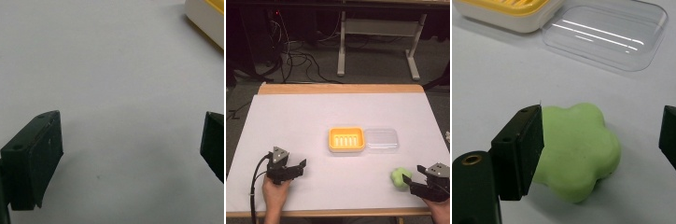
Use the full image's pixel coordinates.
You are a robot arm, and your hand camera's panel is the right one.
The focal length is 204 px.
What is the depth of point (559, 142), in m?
0.124
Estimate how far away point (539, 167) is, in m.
0.120
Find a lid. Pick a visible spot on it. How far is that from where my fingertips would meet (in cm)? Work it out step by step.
Where the fingertips would meet: at (600, 123), depth ≈ 11.2 cm
Lid: at (606, 35), depth ≈ 23.8 cm
Forward = object depth − fingertip depth = 23.8 − 11.2 = 12.6 cm
Right of the fingertips ≈ 1.7 cm
Down from the fingertips ≈ -9.6 cm
Straight-line distance = √(forward² + right² + down²) = √(12.6² + 1.7² + (-9.6)²) = 15.9 cm
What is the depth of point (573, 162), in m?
0.117
